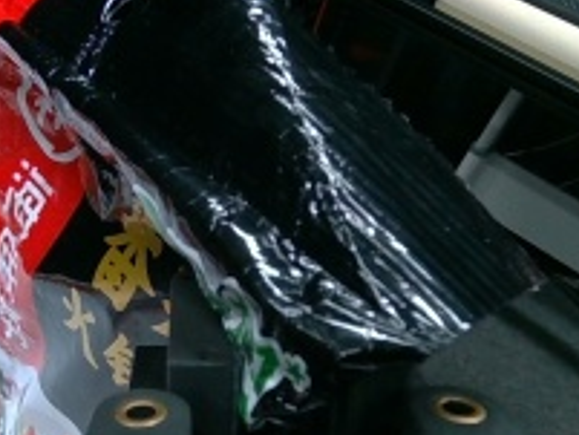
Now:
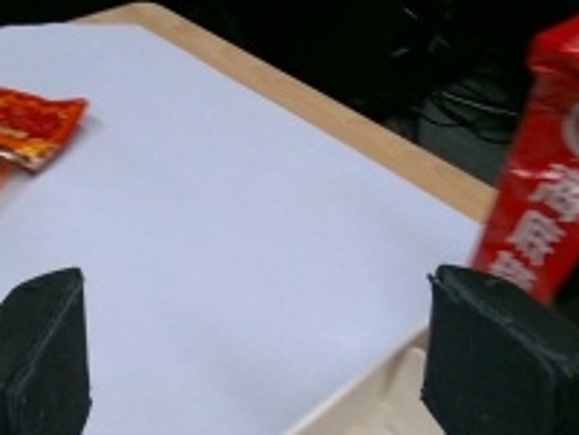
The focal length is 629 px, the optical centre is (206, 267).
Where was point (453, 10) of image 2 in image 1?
hidden
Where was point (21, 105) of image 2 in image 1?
out of view
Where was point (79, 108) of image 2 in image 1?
out of view
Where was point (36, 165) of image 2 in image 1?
out of view
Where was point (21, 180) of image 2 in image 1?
out of view
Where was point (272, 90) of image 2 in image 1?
hidden
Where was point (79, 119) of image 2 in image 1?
out of view
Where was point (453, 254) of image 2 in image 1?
hidden
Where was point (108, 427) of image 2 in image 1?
out of view
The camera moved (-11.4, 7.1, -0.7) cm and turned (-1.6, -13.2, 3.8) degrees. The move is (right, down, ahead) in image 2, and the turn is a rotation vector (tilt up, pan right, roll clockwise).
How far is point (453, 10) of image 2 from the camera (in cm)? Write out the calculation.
Match in image 1: hidden, so can't triangulate
Estimated depth ≈ 180.3 cm
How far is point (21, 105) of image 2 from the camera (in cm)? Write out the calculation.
Match in image 1: out of view, so can't triangulate
Estimated depth ≈ 49.9 cm
